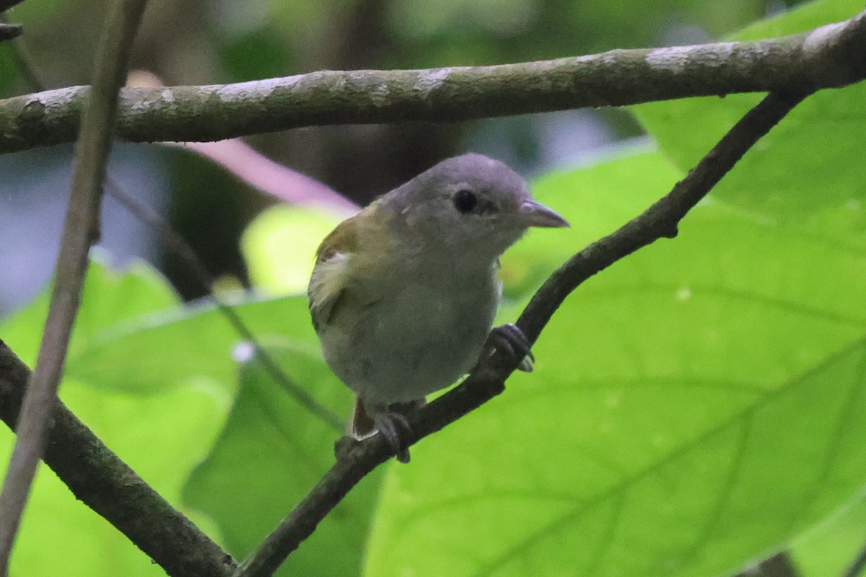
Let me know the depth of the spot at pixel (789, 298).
14.7 inches.
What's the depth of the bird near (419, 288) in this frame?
15.6 inches.
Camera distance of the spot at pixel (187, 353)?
17.6 inches.
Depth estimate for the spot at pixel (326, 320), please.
16.1 inches.
